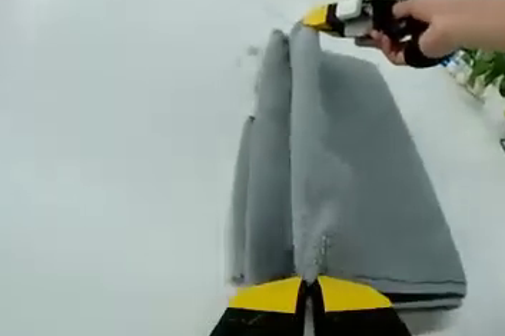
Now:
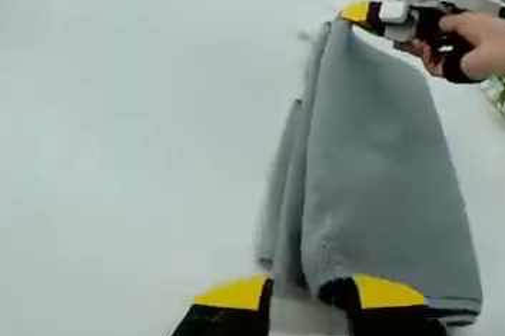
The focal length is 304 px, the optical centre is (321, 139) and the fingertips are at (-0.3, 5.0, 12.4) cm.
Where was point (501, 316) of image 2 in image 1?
[490, 297]
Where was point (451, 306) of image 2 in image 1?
[434, 290]
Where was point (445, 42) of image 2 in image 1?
[404, 31]
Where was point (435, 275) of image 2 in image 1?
[416, 262]
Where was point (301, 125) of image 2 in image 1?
[258, 141]
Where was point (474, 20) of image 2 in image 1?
[425, 1]
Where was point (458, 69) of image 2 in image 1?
[418, 52]
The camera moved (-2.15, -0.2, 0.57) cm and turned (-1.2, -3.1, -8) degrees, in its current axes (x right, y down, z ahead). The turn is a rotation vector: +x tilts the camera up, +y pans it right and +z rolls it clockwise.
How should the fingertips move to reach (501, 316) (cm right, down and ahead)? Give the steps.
Match in image 1: (490, 297)
Lens distortion: too large to triangulate
Estimated depth ≈ 23.0 cm
Right of the camera ≈ 18.4 cm
Down from the camera ≈ 18.1 cm
Offset = (right, down, depth) − fingertips = (18.4, 18.1, 23.0) − (-0.3, 5.0, 12.4) = (18.7, 13.1, 10.6) cm
Would the fingertips close on that exact spot? no
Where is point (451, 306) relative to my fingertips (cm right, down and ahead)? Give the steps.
Match in image 1: (434, 290)
Lens distortion: too large to triangulate
Estimated depth ≈ 17.7 cm
Right of the camera ≈ 9.2 cm
Down from the camera ≈ 11.8 cm
Offset = (right, down, depth) − fingertips = (9.2, 11.8, 17.7) − (-0.3, 5.0, 12.4) = (9.5, 6.8, 5.3) cm
Would the fingertips close on that exact spot? no
